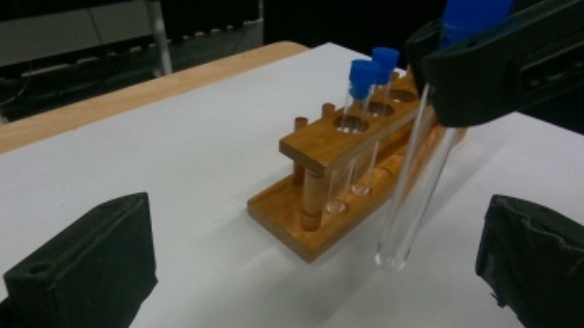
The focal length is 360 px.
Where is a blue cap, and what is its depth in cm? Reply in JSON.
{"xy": [364, 69], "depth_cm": 20.1}
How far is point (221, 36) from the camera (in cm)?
235.9
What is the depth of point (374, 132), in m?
0.218
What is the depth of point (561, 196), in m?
0.311
